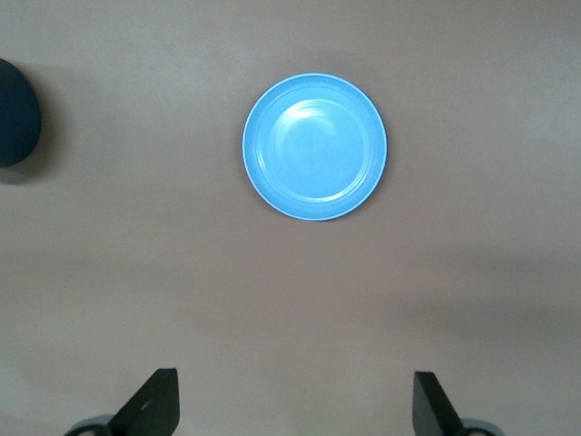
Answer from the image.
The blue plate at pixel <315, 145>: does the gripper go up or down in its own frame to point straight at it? Up
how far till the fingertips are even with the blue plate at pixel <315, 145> Around 413 millimeters
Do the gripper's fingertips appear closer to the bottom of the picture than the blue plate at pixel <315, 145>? Yes
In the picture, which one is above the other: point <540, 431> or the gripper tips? The gripper tips
